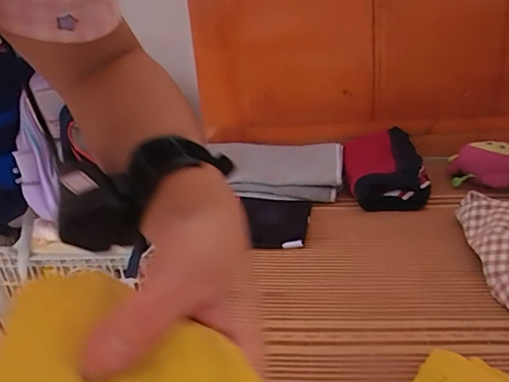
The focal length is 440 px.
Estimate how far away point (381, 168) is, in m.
0.955
